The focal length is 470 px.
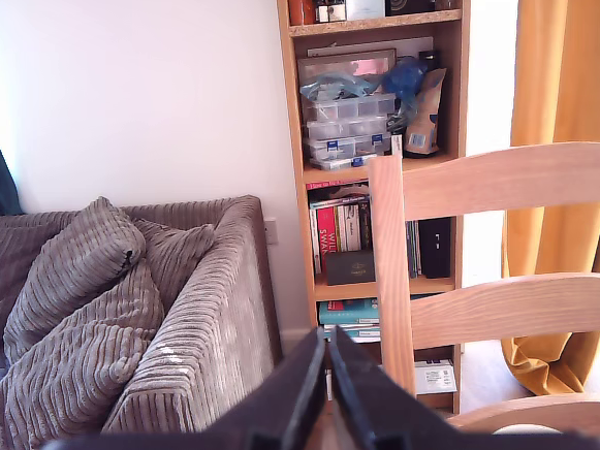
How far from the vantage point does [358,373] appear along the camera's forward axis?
99 mm

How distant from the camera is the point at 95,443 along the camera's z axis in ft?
0.189

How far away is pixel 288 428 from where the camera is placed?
8.0 centimetres

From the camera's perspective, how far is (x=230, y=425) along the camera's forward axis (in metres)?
0.080

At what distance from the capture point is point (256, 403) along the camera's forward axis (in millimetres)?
89

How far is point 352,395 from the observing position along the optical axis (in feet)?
0.296

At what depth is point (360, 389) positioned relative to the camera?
92 mm

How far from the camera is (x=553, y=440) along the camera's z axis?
2.15 inches

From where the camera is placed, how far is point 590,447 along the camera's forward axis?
0.053m
